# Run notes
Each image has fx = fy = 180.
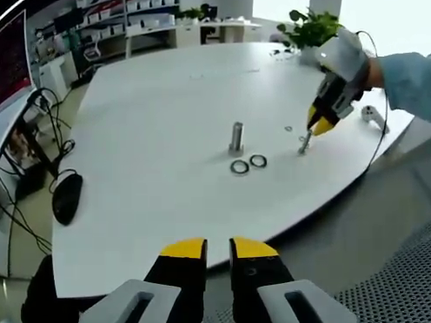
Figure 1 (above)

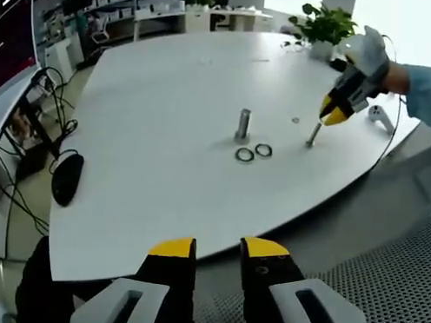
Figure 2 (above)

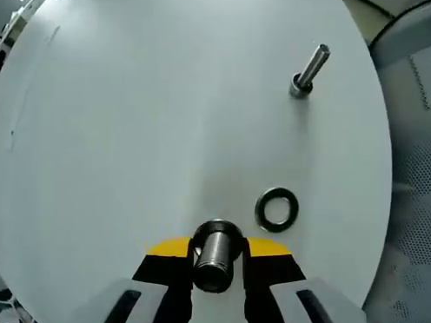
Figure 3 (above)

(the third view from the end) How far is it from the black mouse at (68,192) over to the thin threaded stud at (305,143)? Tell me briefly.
Looks like 492 mm.

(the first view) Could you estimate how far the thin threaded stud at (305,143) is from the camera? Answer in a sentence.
Its depth is about 351 mm.

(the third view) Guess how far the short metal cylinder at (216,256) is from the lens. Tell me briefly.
Maybe 83 mm.

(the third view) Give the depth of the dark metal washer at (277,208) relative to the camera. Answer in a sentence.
I'd estimate 140 mm.

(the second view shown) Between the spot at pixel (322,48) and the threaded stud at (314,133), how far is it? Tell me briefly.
Estimated: 838 mm.

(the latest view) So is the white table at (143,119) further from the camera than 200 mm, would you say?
No.

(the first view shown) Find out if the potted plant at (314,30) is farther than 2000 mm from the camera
No.

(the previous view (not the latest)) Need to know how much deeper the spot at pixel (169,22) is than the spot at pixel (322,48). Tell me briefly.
Estimated 3058 mm.

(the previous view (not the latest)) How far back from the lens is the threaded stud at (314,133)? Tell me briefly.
332 mm, roughly.

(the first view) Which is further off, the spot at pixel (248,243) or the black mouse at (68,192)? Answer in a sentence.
The black mouse at (68,192) is further away.

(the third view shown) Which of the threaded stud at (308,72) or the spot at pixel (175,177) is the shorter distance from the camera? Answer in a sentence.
The threaded stud at (308,72) is in front.

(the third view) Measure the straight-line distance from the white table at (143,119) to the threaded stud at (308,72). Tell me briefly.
Straight line: 148 mm.

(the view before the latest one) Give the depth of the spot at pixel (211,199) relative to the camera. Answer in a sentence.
I'd say 281 mm.

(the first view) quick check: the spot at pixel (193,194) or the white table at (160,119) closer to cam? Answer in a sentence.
That would be the spot at pixel (193,194).

